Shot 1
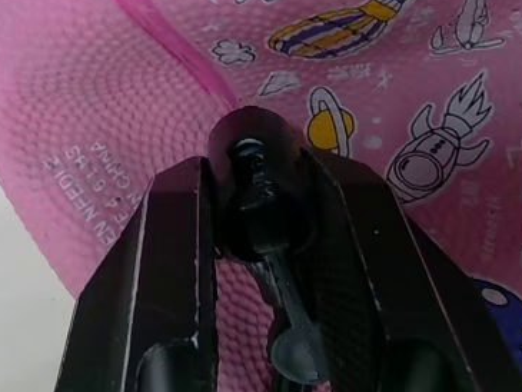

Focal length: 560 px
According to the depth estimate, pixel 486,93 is 110 mm from the camera.
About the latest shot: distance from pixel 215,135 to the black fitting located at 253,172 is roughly 15 mm
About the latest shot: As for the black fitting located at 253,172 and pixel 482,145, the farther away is pixel 482,145.
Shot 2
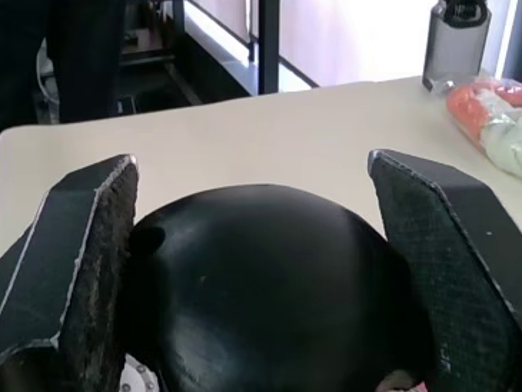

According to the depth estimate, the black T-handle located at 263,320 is 72 mm from the camera.
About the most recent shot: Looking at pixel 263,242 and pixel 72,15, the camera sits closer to pixel 263,242.
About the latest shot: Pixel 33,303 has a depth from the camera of 59 mm.
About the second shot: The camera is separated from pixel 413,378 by 79 mm.
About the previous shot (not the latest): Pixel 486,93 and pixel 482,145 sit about 10 mm from each other.
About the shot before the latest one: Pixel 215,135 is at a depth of 100 mm.
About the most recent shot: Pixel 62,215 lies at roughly 70 mm from the camera.
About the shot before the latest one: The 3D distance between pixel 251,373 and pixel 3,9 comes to 81 mm.
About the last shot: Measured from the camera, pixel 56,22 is 1162 mm away.
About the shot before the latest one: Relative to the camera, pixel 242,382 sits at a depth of 106 mm.
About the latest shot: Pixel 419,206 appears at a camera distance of 82 mm.
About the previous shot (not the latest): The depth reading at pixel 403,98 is 113 mm.
